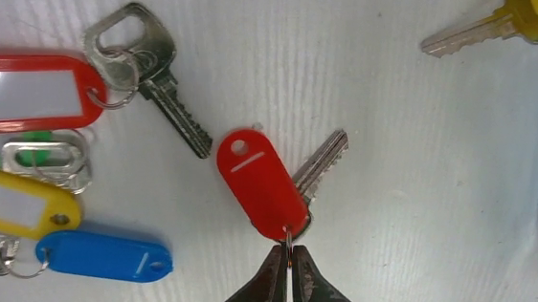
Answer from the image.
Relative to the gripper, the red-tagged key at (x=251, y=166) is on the left.
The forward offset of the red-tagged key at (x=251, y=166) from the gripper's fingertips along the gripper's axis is 1.9 cm.
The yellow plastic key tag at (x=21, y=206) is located 9.3 cm from the end effector's fingertips.
